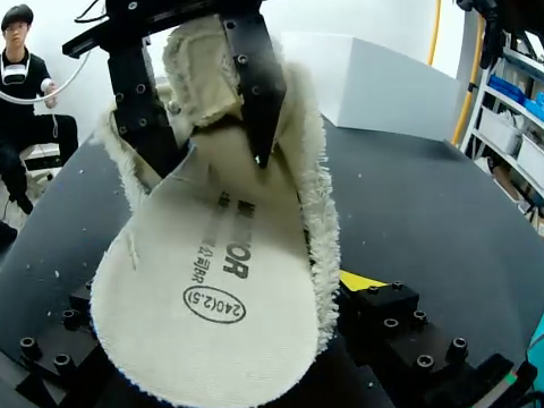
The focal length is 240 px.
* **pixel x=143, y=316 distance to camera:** 0.055m.
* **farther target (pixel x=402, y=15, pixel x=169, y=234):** Pixel x=402, y=15.
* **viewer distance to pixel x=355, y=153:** 0.279m.
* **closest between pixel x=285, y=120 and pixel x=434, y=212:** Pixel x=285, y=120.
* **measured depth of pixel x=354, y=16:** 1.101m.
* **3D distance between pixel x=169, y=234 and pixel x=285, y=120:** 0.075m.
